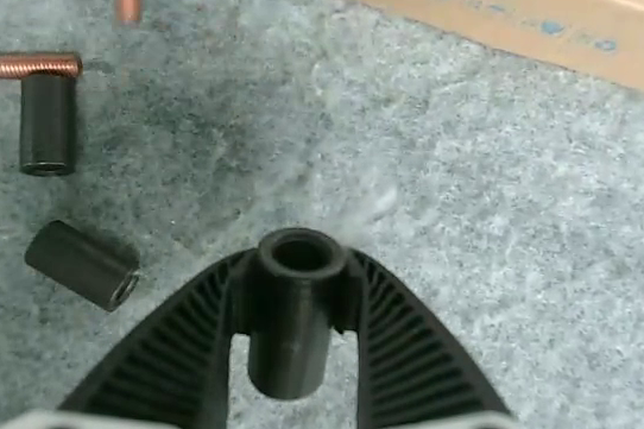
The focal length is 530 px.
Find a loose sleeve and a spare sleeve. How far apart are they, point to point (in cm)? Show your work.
Loose sleeve: pixel (49, 125), depth ≈ 19.2 cm
Spare sleeve: pixel (82, 263), depth ≈ 18.2 cm
Difference in the image plane ≈ 5.0 cm
Depth difference = 19.2 - 18.2 = 1.0 cm
Total distance = √(difference in the image plane² + depth difference²) = √(5.0² + 1.0²) = 5.1 cm
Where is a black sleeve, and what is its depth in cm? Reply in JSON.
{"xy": [291, 334], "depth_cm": 11.6}
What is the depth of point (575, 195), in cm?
21.5
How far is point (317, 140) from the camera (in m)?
0.21
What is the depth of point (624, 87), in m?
0.23
